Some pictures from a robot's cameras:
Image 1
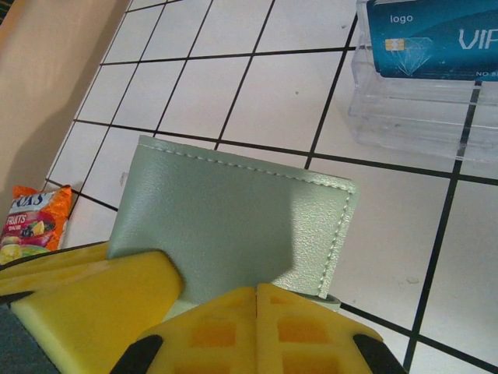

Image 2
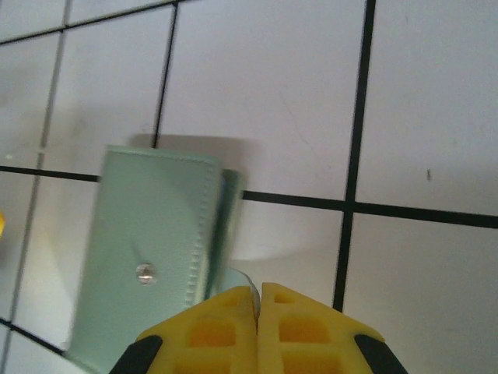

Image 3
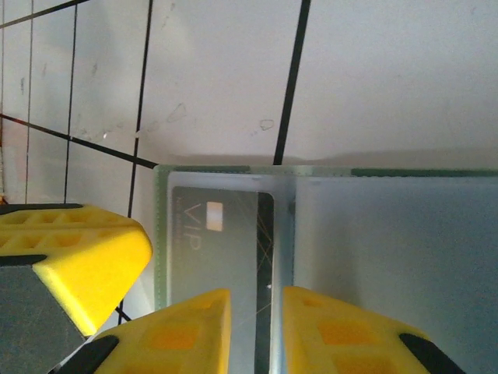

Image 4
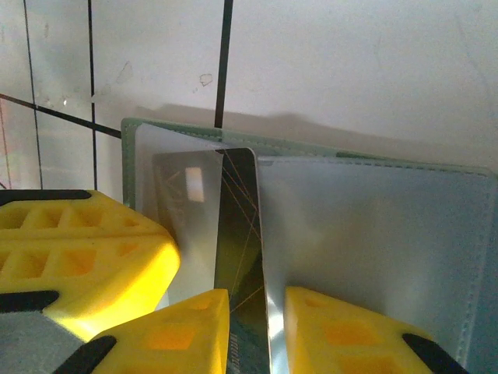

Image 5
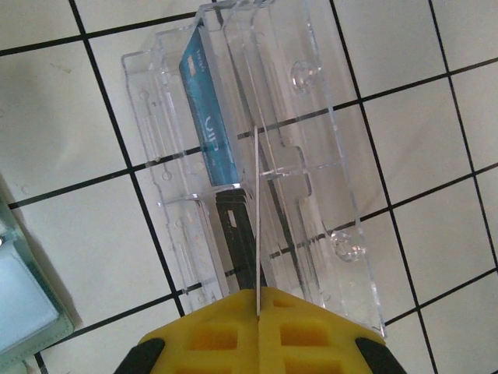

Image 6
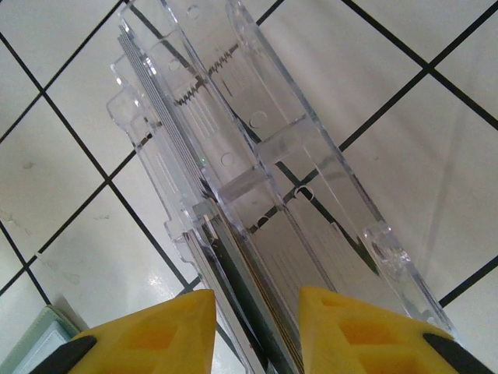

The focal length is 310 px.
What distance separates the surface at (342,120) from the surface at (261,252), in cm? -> 9.4
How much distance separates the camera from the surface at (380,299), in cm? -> 17.3
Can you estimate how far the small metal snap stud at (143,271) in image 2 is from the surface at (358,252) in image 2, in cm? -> 8.6
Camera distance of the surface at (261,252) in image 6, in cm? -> 19.1
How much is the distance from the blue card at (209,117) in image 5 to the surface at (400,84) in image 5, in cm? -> 19.6
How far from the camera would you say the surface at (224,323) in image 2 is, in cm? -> 7.0
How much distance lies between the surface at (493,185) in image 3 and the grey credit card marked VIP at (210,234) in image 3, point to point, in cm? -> 9.1
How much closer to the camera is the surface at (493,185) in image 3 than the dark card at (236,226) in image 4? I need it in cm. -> 2.3
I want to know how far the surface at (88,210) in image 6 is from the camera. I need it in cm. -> 22.9
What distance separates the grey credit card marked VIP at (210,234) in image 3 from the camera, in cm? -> 12.3
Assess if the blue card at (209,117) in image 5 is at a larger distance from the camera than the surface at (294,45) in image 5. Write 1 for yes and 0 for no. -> 0
